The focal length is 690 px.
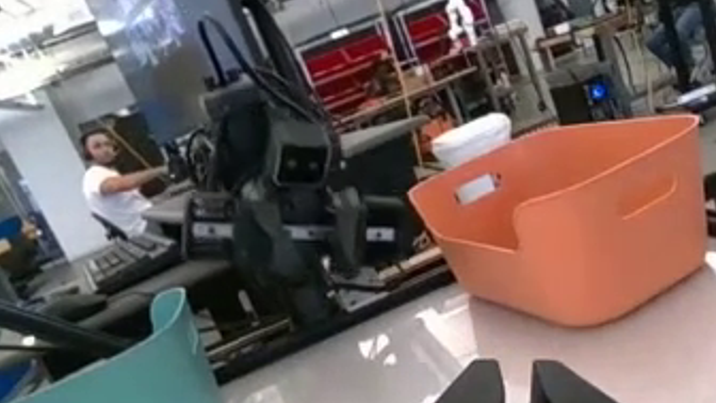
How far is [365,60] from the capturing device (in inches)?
194.98

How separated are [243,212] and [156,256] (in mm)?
504

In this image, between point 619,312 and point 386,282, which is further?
point 386,282

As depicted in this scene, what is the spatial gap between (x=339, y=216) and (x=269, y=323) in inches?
9.95

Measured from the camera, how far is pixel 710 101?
4.084 m

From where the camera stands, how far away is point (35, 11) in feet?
15.943

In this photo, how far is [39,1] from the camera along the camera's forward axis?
15.905ft

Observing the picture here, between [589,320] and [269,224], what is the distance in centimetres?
26.7

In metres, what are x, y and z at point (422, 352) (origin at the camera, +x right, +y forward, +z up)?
(0.057, 0.584, -0.130)

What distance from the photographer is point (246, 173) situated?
647mm

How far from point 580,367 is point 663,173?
17.5 centimetres

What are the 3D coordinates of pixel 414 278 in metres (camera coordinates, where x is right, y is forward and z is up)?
(0.064, 0.755, -0.084)

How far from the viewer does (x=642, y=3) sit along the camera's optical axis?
13.733 feet

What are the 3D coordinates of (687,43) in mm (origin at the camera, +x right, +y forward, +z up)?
(2063, 4198, 994)

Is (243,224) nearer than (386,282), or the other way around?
(243,224)

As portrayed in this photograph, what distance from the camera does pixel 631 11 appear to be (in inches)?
165.46

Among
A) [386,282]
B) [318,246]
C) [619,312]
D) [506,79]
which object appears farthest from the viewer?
[506,79]

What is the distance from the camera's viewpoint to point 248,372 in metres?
0.708

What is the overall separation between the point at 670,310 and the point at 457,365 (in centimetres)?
16.9

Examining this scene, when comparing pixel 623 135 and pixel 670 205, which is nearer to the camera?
pixel 670 205

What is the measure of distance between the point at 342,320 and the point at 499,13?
4.778m

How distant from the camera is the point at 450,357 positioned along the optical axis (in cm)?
55.3

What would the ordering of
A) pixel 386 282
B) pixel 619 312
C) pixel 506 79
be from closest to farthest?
pixel 619 312 → pixel 386 282 → pixel 506 79
